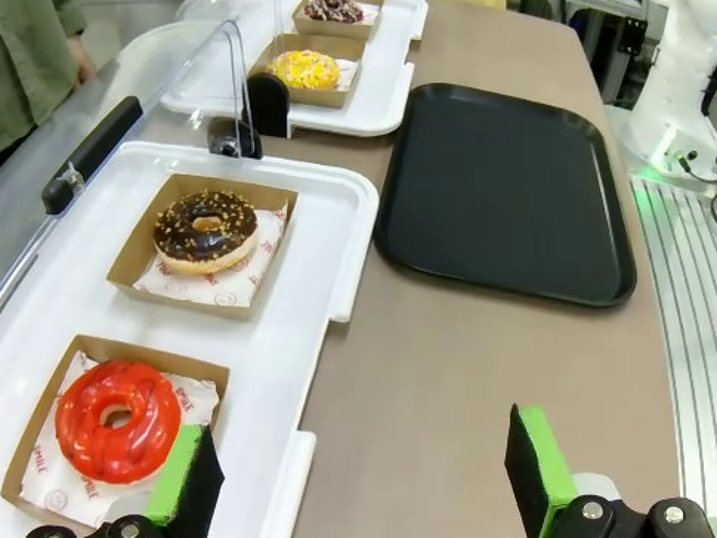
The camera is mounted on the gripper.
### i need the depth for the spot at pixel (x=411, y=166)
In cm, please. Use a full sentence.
In camera coordinates, the spot at pixel (x=411, y=166) has a depth of 58.1 cm.

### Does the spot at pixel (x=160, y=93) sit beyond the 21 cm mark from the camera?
Yes

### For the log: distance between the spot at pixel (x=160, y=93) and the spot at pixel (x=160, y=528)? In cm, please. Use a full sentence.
The actual distance between the spot at pixel (x=160, y=93) and the spot at pixel (x=160, y=528) is close to 28.4 cm.

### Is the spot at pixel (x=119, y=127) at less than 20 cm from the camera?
No

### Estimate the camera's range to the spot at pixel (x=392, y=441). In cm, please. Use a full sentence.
The camera is separated from the spot at pixel (x=392, y=441) by 37.2 cm.

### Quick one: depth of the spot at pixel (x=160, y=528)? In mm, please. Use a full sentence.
Looking through the camera, the spot at pixel (x=160, y=528) is about 94 mm away.

